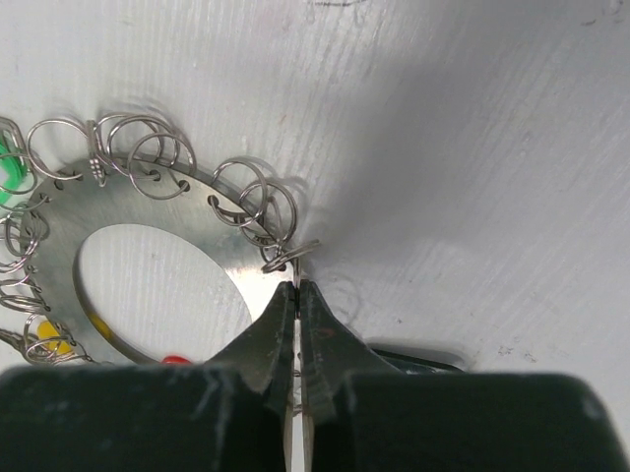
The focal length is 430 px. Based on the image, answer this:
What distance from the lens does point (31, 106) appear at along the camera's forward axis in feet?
0.498

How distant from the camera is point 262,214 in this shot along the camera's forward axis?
15.4 centimetres

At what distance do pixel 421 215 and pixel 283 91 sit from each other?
5.9cm

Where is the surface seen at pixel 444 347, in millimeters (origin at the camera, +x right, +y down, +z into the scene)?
(50, 43, 165)

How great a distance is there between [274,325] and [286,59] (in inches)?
3.03

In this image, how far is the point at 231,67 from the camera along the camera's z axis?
0.423ft

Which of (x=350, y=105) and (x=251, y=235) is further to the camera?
(x=251, y=235)

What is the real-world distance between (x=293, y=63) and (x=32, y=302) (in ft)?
0.588

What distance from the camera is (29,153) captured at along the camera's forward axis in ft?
0.531

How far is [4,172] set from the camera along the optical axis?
0.167 meters

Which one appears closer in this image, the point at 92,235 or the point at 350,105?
the point at 350,105

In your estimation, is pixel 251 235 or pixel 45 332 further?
pixel 45 332

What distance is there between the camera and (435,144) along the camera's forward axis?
0.418 ft

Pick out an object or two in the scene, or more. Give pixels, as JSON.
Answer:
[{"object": "keyring", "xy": [179, 221]}]

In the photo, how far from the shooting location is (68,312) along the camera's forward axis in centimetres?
20.4

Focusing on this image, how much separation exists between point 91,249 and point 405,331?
0.449 ft

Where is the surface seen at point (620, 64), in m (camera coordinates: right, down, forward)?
(0.076, -0.043, 0.107)

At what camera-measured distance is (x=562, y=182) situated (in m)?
0.125
